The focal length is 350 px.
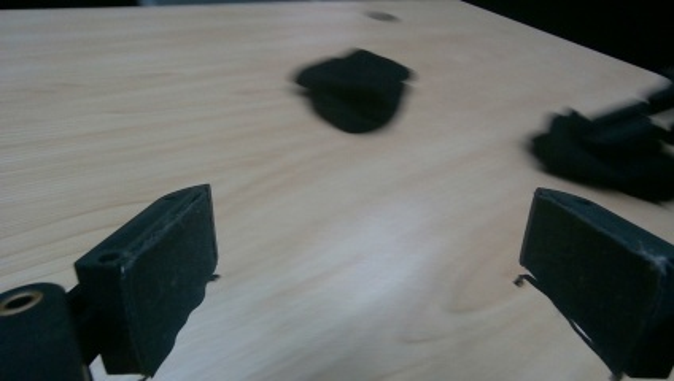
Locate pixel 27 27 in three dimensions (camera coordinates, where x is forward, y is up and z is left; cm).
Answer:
(33.2, 15.8, 29.9)

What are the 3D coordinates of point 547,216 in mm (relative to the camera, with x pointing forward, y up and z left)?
(85, -6, -52)

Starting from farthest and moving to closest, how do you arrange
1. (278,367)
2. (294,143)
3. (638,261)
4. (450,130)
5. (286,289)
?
1. (450,130)
2. (294,143)
3. (286,289)
4. (278,367)
5. (638,261)

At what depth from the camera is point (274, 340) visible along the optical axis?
0.134 m

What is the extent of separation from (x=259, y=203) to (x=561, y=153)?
219mm

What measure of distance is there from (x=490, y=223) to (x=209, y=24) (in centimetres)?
37.8

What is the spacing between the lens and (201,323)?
136 mm

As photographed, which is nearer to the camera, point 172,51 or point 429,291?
point 429,291

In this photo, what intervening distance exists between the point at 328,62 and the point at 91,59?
20.6cm

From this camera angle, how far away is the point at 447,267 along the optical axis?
0.563 ft

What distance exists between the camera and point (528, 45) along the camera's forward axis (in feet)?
1.632

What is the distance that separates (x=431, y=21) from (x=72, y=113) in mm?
495

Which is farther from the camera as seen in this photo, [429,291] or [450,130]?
[450,130]

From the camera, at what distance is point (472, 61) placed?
41.4cm

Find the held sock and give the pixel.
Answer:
(611, 156)

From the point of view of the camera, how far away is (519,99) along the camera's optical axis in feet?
1.122

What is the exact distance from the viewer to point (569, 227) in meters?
0.079

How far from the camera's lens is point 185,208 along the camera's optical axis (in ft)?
0.261
